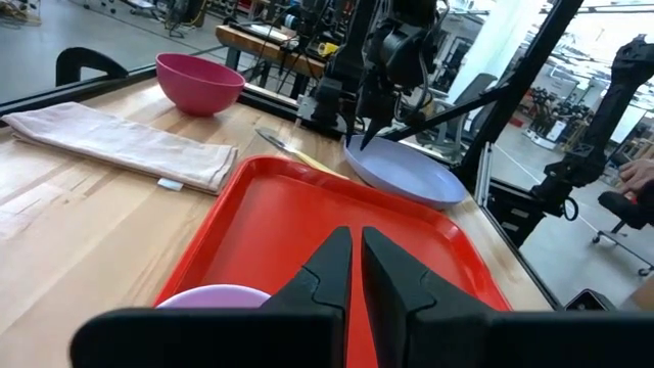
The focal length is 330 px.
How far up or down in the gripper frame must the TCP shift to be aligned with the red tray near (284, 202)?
down: 116mm
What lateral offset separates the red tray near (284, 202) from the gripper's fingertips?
left: 71mm
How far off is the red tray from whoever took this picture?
around 444mm
